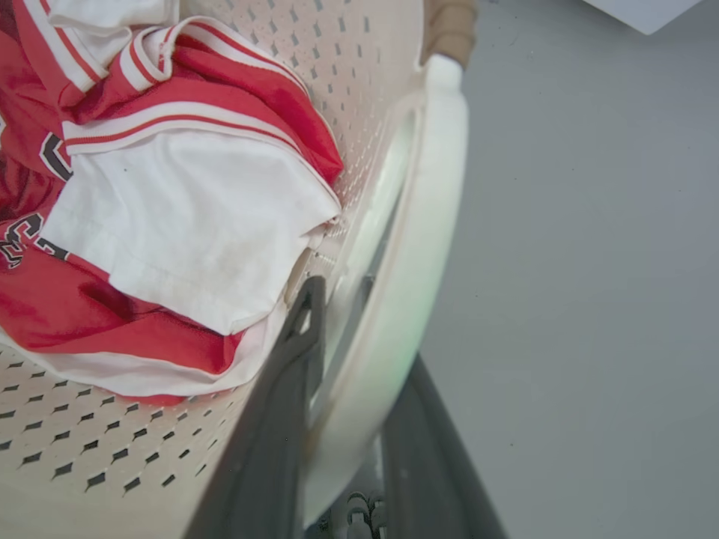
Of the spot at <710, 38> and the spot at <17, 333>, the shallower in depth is the spot at <17, 333>.
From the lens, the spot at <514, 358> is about 13.0 inches away.
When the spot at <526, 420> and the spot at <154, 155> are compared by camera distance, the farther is the spot at <526, 420>.
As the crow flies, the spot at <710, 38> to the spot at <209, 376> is 23.6 inches.
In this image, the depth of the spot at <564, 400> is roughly 13.1 inches.
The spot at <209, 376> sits 7.6 inches from the camera.
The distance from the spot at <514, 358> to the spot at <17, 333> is 13.9 inches.
